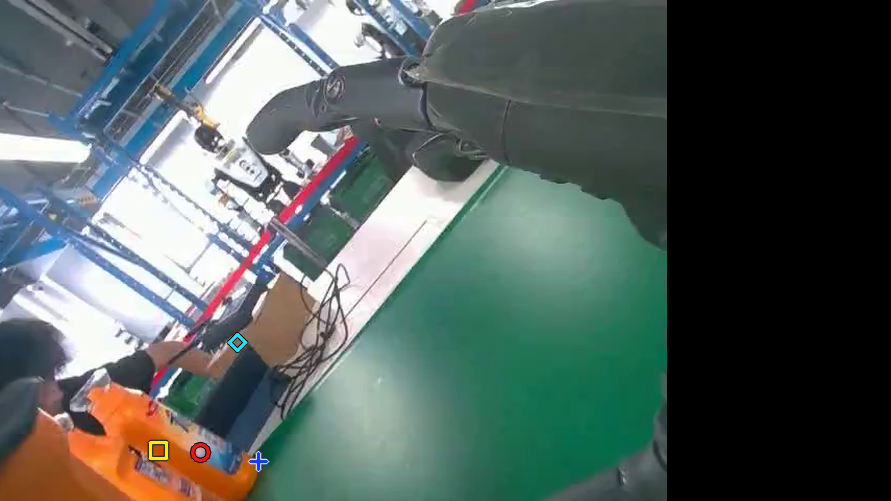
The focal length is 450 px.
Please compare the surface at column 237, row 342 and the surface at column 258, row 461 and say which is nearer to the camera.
The surface at column 258, row 461.

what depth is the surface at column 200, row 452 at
Approx. 72.6 cm.

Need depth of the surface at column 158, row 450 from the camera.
Approx. 70.5 cm.

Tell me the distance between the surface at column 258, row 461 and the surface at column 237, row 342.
Approx. 30.3 cm.

